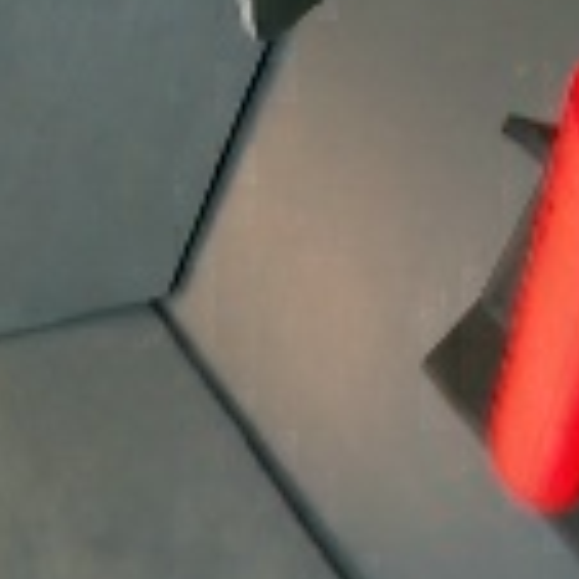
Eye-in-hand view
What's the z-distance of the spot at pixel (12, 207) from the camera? 20.1 in
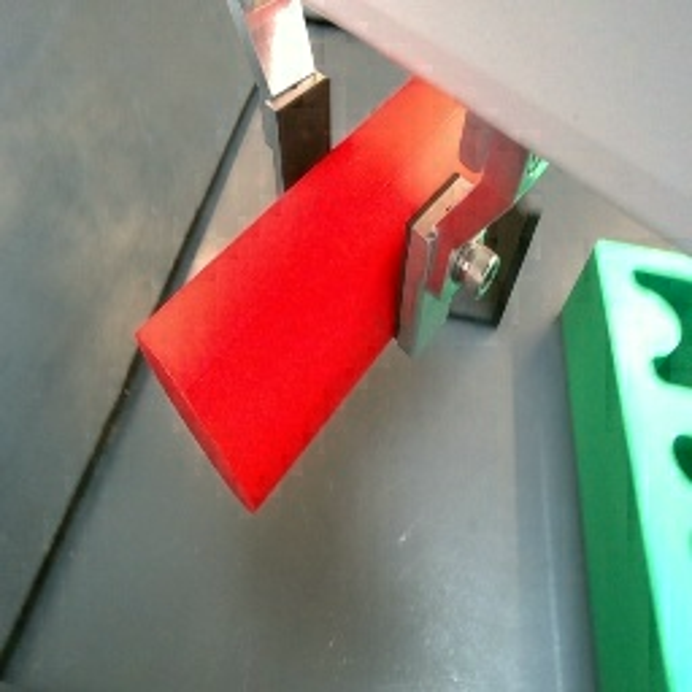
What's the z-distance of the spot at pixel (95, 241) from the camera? 10.1 in
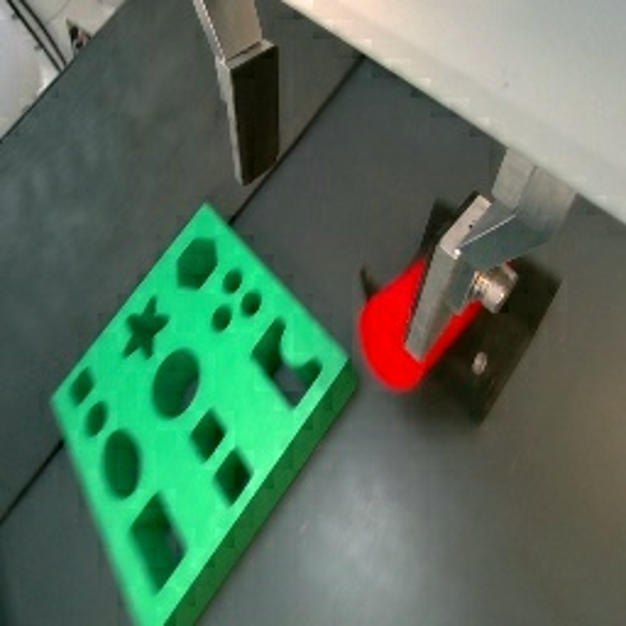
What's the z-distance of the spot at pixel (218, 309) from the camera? 15.1 in
